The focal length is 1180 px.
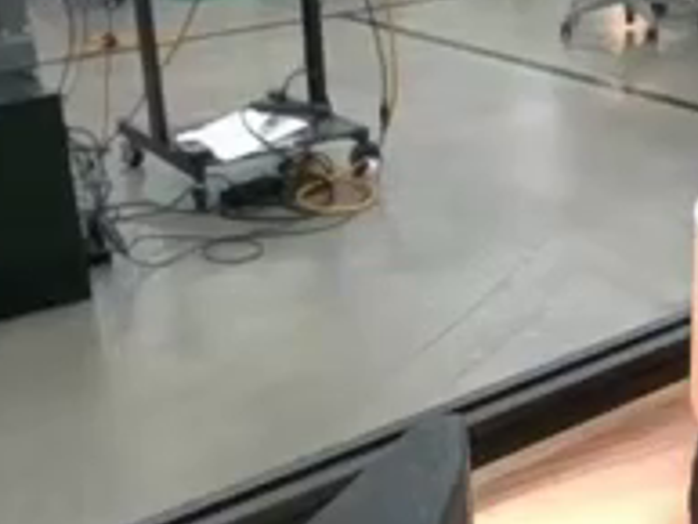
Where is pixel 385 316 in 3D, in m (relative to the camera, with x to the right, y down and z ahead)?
(0.087, 0.121, 2.625)

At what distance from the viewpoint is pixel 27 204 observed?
2.65 m

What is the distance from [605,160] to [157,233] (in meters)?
1.28

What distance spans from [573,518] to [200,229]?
2939 mm

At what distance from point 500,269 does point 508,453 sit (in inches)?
92.77

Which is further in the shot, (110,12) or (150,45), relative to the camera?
(110,12)

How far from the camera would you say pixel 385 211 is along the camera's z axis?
320.6 cm

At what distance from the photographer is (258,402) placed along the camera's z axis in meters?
2.35

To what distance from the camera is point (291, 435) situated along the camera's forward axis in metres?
2.23

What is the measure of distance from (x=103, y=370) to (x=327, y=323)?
0.49 metres

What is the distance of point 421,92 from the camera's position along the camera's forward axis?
414.9 cm

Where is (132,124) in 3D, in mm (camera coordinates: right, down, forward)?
(-630, -407, 3557)

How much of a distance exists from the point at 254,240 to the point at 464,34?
2018 mm

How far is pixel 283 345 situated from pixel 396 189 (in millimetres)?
912

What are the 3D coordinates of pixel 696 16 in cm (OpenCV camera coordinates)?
(141.1, -99.8, 462.4)

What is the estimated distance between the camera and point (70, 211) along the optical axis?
270.7 centimetres

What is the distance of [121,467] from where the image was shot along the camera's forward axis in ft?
7.24

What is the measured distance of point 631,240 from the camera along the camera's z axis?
2803 millimetres

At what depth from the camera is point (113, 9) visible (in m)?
4.59
